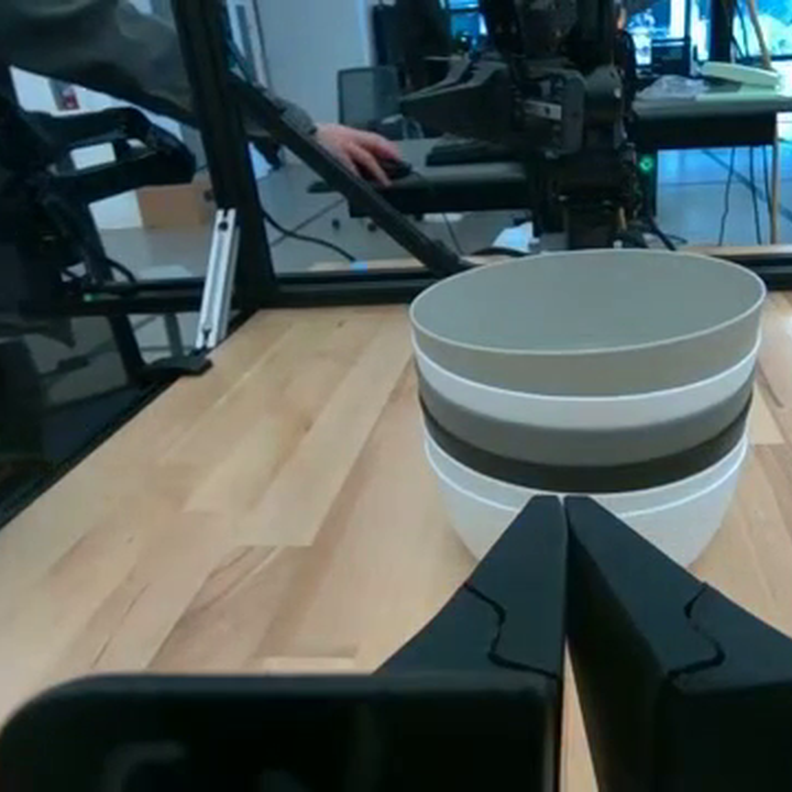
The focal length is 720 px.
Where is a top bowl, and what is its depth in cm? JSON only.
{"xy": [592, 322], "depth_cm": 39.2}
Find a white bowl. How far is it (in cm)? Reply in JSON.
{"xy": [672, 513], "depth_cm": 29.1}
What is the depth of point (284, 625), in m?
0.326
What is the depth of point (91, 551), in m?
0.391
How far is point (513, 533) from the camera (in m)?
0.090
